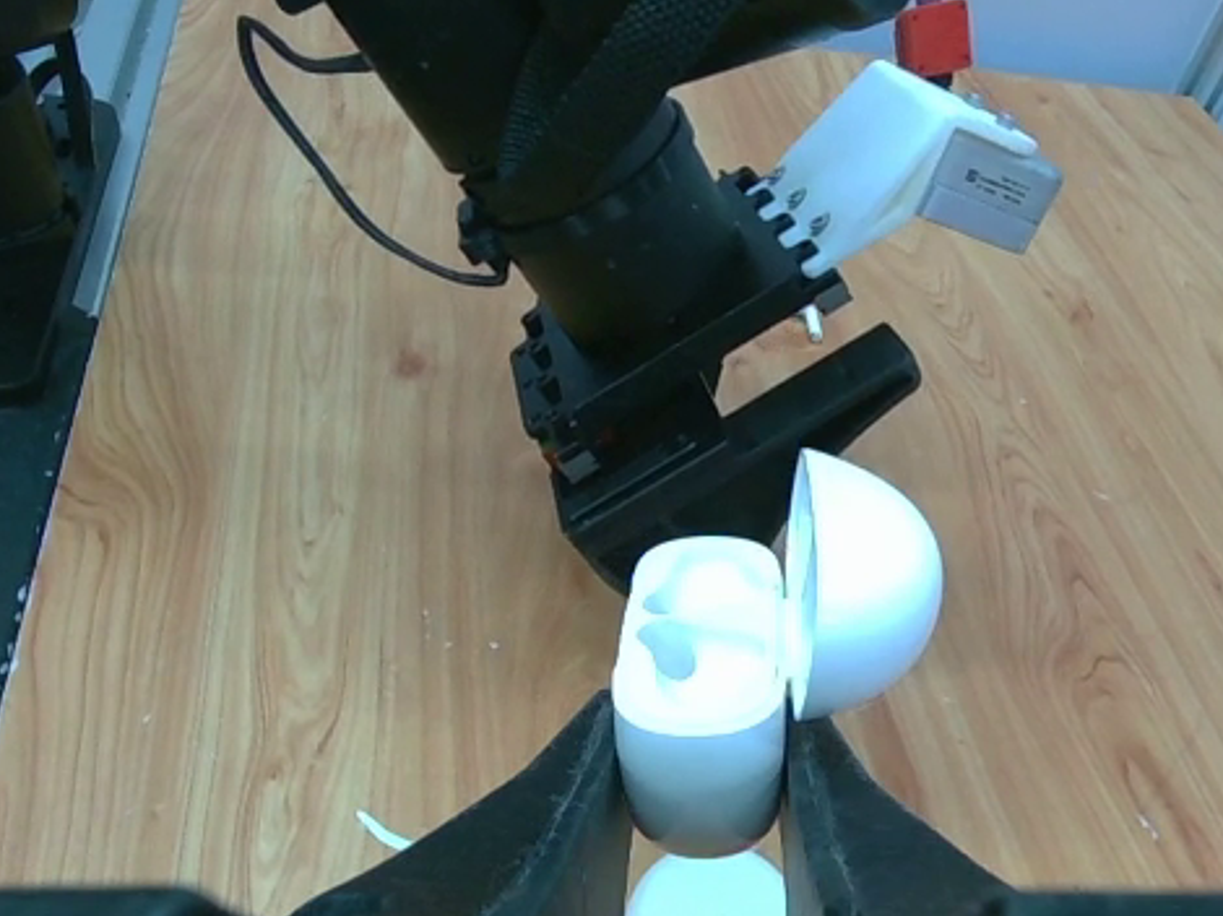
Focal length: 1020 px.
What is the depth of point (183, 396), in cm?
37.5
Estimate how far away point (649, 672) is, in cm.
12.1
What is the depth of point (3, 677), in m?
0.29
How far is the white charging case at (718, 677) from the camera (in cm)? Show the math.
Real size: about 4.8 cm
Opposite edges: (625, 783), (888, 484)
Apparent size = sqrt((888 - 625)^2 + (783 - 484)^2) = 398 px
Distance from the camera = focal length * real size / apparent size = 1020 * 4.8 / 398 = 12.3 cm
